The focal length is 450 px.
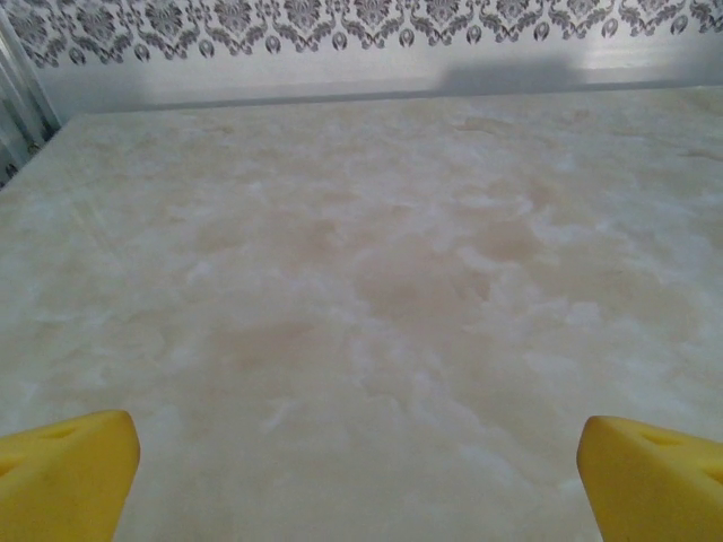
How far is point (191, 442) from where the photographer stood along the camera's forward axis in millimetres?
180

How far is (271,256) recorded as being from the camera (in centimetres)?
25.8

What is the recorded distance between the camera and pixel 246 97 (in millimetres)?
424

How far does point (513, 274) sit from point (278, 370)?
132 millimetres

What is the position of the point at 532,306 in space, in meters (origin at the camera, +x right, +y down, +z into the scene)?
(0.089, 0.016, 0.222)

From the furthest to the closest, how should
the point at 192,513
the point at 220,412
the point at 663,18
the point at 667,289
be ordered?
1. the point at 663,18
2. the point at 667,289
3. the point at 220,412
4. the point at 192,513

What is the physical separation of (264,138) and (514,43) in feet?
0.78

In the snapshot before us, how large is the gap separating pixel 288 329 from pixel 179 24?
317mm

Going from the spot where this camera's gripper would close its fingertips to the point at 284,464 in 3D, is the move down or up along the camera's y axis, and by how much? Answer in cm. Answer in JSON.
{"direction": "down", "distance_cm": 3.9}

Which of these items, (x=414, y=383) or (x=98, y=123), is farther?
(x=98, y=123)

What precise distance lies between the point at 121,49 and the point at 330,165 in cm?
23.7

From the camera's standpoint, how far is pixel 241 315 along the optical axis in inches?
8.94

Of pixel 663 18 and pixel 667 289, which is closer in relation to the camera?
pixel 667 289

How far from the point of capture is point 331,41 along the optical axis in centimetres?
39.2

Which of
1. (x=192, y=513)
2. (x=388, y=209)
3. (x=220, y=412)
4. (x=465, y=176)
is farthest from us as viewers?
(x=465, y=176)

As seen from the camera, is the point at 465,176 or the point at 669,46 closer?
the point at 465,176

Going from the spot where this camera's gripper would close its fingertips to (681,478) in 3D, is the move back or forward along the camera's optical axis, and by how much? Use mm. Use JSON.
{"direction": "back", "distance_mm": 28}

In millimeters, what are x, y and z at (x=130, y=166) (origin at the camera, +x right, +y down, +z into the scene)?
(-172, -83, 339)

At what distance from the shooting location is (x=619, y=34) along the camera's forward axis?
1.278ft

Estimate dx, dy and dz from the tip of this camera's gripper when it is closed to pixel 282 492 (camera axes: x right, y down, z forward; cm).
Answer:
(-2.7, 4.7, 7.0)

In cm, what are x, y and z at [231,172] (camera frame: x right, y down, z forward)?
(-9.0, -7.5, 32.6)

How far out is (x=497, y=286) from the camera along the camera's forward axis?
233mm

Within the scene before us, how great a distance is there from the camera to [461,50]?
1.306 feet

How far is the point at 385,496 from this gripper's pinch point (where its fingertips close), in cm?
8.3

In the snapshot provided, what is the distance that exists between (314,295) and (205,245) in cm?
8.2

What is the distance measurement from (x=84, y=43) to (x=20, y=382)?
12.93 inches

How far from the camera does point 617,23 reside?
0.38 metres
